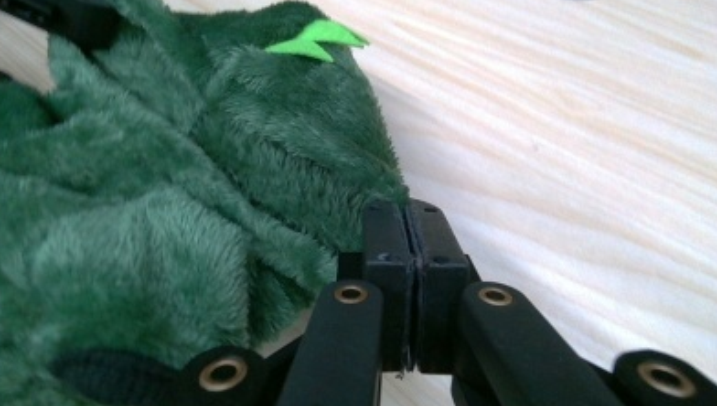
Which one's nearer, the fleece @ <156, 209> or the spot at <481, 143>? Answer: fleece @ <156, 209>
Say how far the fleece @ <156, 209> is from the spot at <214, 211>. Give it in cm. Answer: 1.3
So how far away from us is the spot at <637, 24> in this picture in cm? Answer: 21.0
Which one's nearer, the spot at <599, 249> or the spot at <620, 2>? Answer: spot at <599, 249>
Going by depth from the camera, is the spot at <35, 70> the nearer one relative to the spot at <449, 160>? Answer: no
